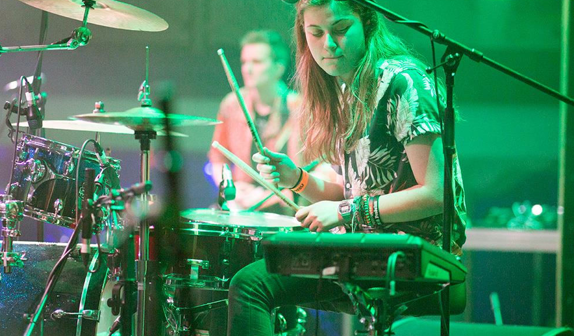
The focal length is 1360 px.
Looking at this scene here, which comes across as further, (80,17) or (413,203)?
(80,17)

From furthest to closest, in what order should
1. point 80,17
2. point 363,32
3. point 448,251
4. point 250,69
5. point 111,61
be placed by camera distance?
point 250,69 > point 111,61 > point 80,17 > point 363,32 > point 448,251

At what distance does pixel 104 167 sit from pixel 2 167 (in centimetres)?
149

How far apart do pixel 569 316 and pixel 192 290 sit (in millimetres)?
3157

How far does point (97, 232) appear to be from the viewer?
415cm

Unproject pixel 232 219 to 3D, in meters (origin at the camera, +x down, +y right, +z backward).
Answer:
(0.17, -0.18, -4.49)

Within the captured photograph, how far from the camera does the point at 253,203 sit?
769 centimetres

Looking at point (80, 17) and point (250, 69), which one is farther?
point (250, 69)

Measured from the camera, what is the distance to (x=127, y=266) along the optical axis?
4105mm

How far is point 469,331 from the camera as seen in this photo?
14.9ft

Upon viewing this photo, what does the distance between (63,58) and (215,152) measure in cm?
133

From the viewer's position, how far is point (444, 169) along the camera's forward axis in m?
3.50

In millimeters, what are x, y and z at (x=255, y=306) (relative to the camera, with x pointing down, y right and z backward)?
(362, -82, -3556)

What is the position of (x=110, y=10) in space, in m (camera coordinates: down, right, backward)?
(-0.56, -0.62, -4.78)

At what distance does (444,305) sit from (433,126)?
502 millimetres

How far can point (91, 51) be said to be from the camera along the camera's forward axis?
6.42m

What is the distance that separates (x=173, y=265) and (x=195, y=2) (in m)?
2.83

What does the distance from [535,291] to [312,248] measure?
6.53m

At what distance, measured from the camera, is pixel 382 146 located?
12.7 feet

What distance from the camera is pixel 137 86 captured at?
21.6 ft

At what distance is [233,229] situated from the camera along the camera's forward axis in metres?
4.18

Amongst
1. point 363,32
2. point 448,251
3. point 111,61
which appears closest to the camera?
point 448,251

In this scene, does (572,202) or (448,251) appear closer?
(448,251)
